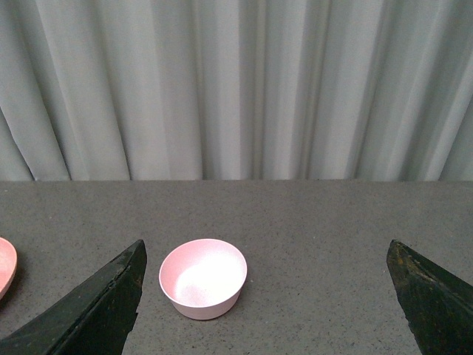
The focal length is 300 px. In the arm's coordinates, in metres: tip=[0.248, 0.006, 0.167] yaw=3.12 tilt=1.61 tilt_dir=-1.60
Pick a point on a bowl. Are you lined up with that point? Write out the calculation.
Bowl: at (204, 277)
Where the gripper would land, going straight down: below the picture
Gap right in the picture: about -0.062 m
Gap up in the picture: about 0.242 m
Picture right, in the arm's axes = (cos(yaw), sin(yaw)) = (cos(3.12), sin(3.12)) = (-1.000, 0.022)
Picture up, in the arm's axes = (-sin(yaw), cos(yaw)) = (-0.022, -1.000)
Move = gap right * picture right + gap up * picture up = -0.062 * (-1.000, 0.022) + 0.242 * (-0.022, -1.000) = (0.057, -0.243) m
Target = tip + move = (0.248, 0.006) + (0.057, -0.243) = (0.305, -0.237) m
Distance to move = sqrt(0.057^2 + (-0.243)^2) = 0.250 m
Lined up (within 0.02 m)? 0.250 >= 0.02, so no
